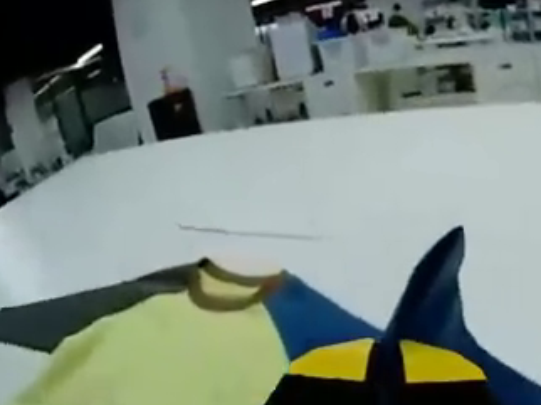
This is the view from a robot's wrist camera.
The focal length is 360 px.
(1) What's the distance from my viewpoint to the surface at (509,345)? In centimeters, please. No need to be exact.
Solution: 21
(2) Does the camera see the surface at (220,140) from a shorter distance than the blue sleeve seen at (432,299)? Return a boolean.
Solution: False
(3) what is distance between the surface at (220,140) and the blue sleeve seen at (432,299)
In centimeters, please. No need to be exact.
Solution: 108
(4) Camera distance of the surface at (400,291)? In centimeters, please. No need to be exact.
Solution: 31
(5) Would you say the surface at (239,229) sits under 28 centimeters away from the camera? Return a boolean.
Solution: False
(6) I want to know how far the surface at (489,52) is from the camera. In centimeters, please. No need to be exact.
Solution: 169
